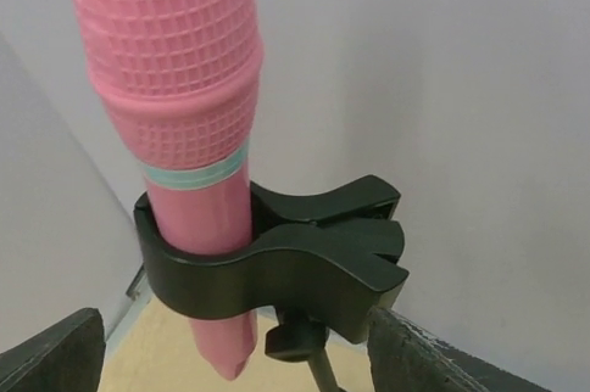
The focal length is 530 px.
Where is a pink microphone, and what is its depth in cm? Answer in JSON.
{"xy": [163, 6], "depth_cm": 10.9}
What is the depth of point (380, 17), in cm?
24.9
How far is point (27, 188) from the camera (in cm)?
48.2
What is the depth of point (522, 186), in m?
0.290
